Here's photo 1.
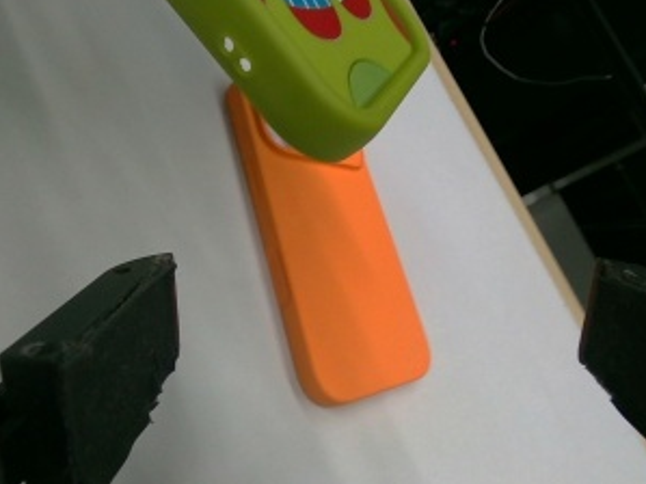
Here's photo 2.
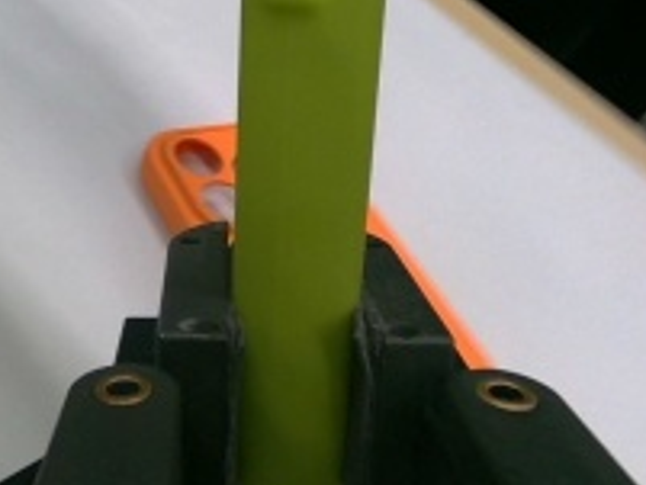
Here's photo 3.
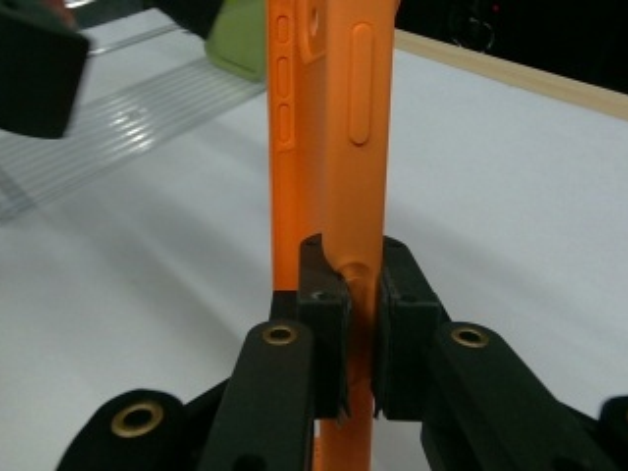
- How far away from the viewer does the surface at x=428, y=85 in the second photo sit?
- Close to 35.5 cm.
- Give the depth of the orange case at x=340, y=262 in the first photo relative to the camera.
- I'd say 20.3 cm.
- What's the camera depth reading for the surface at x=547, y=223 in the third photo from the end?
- The depth is 169.3 cm.
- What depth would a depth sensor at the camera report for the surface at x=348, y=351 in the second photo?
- Estimated at 8.1 cm.
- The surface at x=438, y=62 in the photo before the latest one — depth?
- Its depth is about 37.5 cm.
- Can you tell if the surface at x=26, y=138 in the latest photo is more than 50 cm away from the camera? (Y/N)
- N
